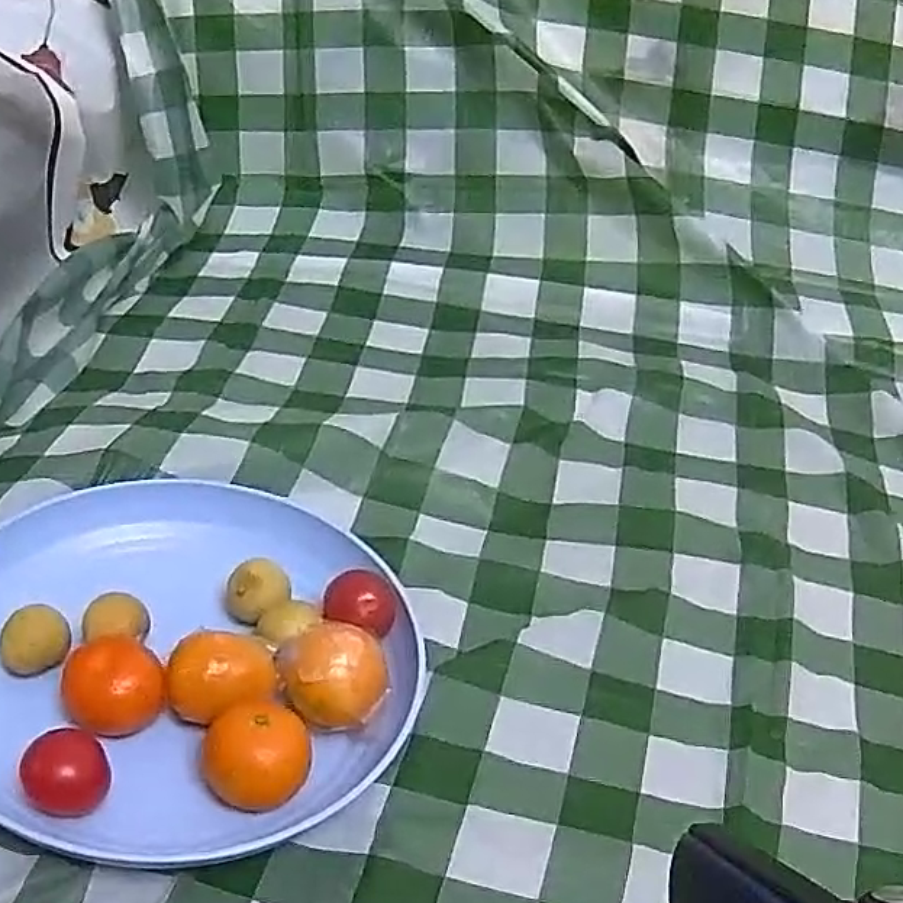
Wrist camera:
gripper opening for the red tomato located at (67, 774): 32 millimeters
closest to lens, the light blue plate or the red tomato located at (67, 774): The red tomato
